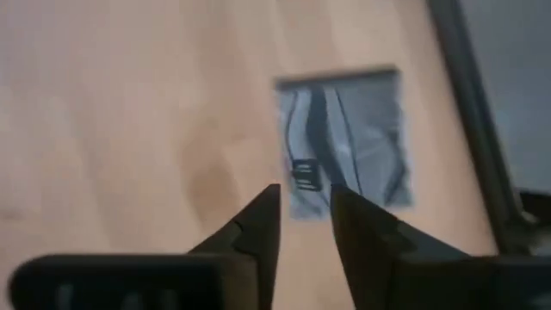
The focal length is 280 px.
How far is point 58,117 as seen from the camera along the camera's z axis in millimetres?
274

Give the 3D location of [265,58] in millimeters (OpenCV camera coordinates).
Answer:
(-9, -96, 283)

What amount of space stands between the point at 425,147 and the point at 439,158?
0.059 ft

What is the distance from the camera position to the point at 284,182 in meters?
0.281

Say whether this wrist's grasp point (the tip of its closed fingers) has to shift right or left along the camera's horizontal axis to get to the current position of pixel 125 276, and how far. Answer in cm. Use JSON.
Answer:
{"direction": "left", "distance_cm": 2.9}

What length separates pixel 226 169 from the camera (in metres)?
0.279

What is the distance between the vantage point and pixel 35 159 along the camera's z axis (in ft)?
0.893

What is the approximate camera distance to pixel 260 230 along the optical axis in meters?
0.073

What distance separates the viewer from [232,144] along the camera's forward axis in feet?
0.919

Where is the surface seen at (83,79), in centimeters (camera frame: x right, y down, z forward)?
(-19.1, -7.4, 27.6)

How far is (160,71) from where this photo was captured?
0.915 feet

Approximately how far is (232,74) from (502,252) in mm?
332

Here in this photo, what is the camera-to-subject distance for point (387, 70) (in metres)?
0.286

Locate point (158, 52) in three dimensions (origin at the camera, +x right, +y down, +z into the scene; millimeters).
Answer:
(-116, -101, 279)

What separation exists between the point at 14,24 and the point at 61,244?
0.735ft

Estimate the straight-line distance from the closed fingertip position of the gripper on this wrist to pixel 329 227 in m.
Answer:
0.187

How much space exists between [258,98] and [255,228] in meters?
0.224

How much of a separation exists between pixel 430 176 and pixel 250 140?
18.9cm

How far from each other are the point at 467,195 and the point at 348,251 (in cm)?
26.9

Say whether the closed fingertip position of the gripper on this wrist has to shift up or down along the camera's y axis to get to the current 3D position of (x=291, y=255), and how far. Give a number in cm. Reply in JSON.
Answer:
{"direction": "down", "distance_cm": 8.4}

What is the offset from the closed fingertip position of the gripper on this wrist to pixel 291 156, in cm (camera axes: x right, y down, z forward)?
(0.7, -1.6, 17.1)

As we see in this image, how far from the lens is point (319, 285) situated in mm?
279
